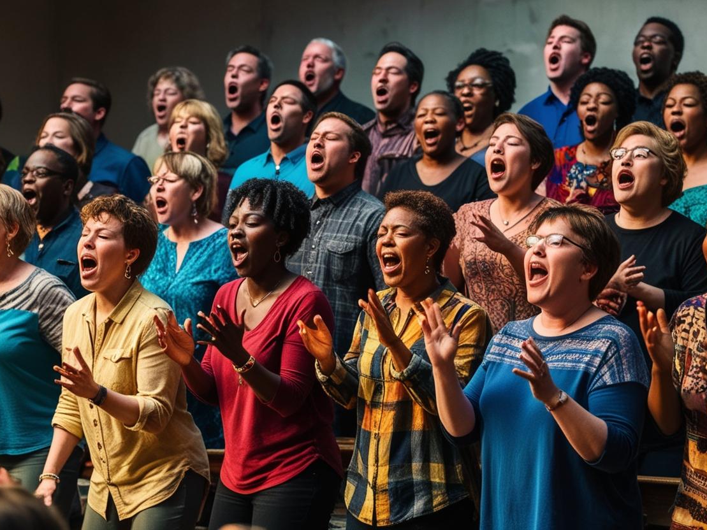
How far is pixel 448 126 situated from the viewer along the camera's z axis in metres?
5.37

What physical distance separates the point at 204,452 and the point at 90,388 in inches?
21.0

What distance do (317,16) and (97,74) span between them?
1.89m

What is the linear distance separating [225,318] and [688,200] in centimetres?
236

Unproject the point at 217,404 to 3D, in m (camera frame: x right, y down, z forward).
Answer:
(-0.45, 0.46, 3.97)

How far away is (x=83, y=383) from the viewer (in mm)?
3502

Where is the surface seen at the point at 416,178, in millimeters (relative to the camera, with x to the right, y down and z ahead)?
(282, -390, 5400)

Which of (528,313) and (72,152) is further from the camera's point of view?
(72,152)

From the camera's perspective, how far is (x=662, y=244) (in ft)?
14.2

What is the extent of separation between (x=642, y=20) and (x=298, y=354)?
15.2 ft

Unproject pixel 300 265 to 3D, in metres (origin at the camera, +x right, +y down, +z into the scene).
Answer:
(-0.21, 0.00, 4.83)

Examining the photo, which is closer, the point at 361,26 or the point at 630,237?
the point at 630,237

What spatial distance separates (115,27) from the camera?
9.38 m

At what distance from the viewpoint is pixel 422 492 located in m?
3.52

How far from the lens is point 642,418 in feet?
10.4

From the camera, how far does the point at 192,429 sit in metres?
3.90

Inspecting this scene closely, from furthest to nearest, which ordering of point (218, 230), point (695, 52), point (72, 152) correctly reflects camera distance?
1. point (695, 52)
2. point (72, 152)
3. point (218, 230)

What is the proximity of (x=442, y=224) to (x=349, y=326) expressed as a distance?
0.97m

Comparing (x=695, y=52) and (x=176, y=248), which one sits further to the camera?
(x=695, y=52)

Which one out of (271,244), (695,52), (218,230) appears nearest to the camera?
(271,244)

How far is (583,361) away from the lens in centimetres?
318

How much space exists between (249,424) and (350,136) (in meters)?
1.61

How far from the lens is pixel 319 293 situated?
384cm
